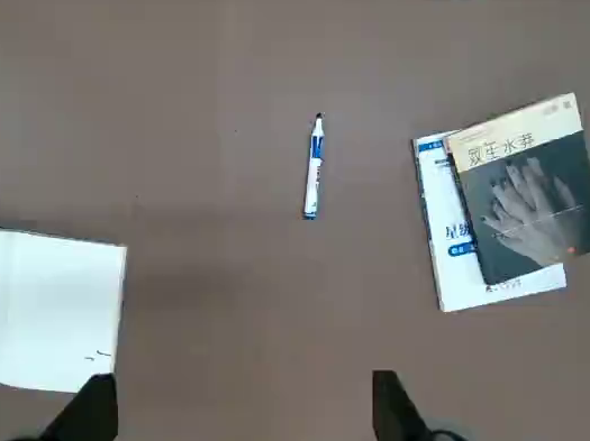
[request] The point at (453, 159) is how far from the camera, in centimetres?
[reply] It's 56.7 cm away.
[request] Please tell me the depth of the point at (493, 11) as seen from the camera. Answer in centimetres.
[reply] 57.0 cm.
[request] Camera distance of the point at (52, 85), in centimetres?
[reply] Depth: 53.3 cm.
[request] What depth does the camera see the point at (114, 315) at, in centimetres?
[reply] Its depth is about 56.4 cm.
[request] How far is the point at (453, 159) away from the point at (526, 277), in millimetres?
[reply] 196 mm
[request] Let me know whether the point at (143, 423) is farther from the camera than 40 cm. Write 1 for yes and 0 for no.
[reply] 1
